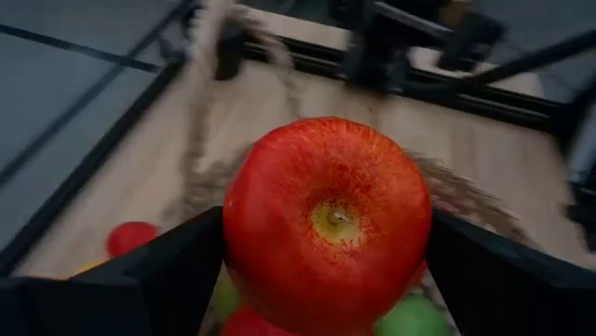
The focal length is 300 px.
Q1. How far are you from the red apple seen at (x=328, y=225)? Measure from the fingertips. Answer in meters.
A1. About 0.02 m

